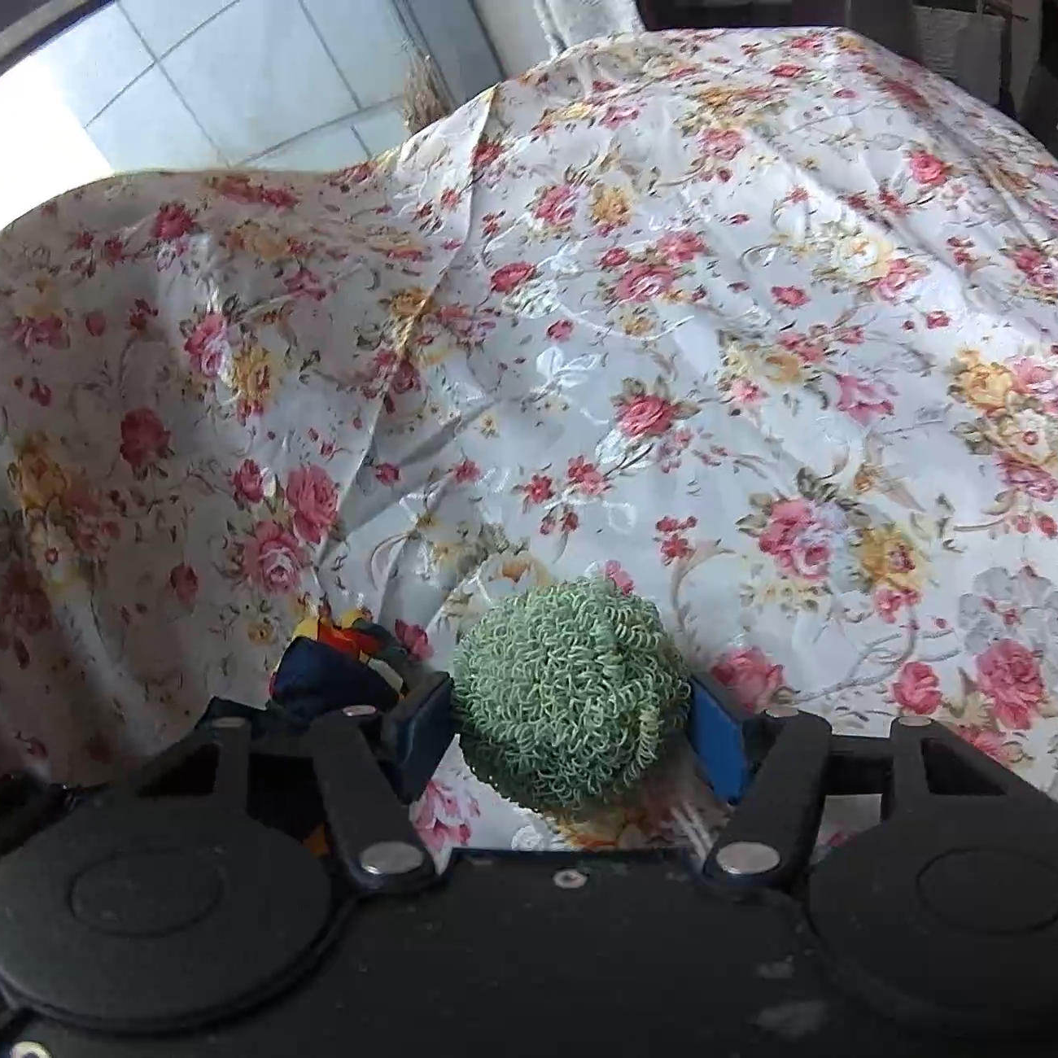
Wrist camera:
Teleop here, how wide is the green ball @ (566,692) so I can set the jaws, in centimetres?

5.1 cm.

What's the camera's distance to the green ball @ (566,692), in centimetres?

12.4 cm.

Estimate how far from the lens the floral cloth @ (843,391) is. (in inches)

7.8 in.

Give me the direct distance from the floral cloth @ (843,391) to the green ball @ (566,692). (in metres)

0.148 m.

